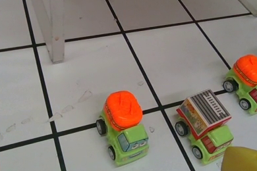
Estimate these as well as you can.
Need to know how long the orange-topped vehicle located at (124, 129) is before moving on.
54 millimetres
